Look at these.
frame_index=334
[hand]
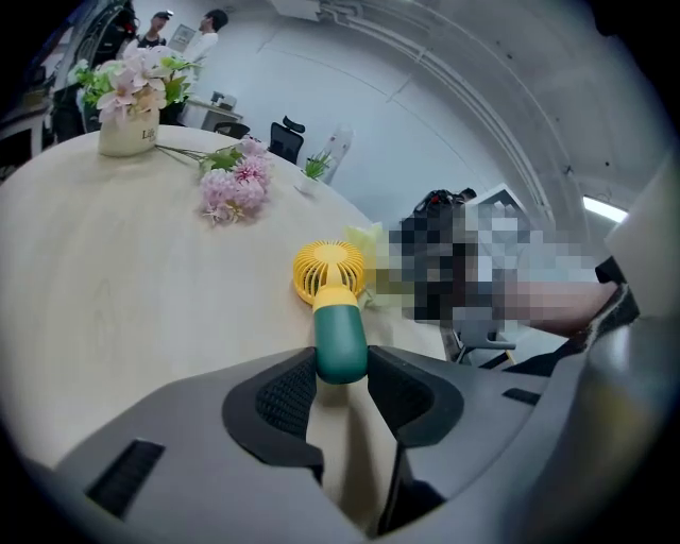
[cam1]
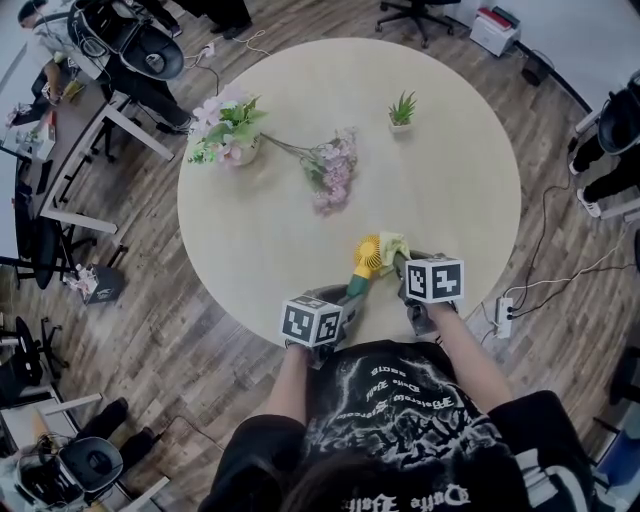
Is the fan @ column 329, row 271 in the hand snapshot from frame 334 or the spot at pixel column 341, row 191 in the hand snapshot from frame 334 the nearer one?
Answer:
fan @ column 329, row 271 in the hand snapshot from frame 334
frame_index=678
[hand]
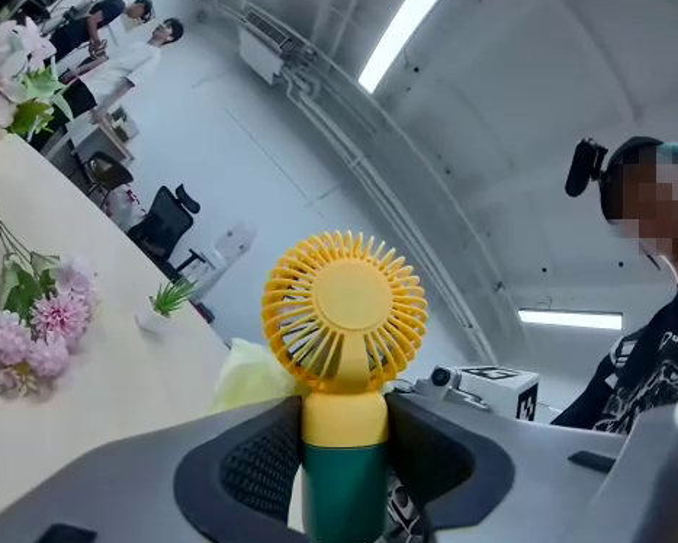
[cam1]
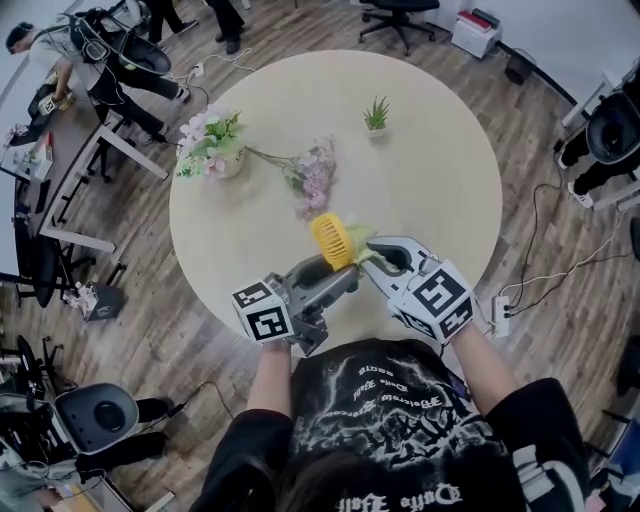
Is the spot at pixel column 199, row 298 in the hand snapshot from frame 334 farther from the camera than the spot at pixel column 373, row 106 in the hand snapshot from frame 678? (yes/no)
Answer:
No.
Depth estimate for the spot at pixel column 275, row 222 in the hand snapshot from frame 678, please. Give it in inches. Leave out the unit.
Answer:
110.1
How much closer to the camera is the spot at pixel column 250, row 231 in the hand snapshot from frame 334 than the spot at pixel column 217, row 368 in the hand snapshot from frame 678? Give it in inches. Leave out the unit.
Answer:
11.2
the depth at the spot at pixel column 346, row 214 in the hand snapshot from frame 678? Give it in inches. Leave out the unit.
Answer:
125.3
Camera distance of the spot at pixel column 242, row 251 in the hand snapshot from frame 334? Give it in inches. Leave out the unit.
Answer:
6.4
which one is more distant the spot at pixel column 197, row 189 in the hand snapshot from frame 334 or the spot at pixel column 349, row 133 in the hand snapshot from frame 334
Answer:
spot at pixel column 349, row 133 in the hand snapshot from frame 334
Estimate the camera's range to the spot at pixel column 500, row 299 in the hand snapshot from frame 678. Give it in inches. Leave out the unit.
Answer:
129.7
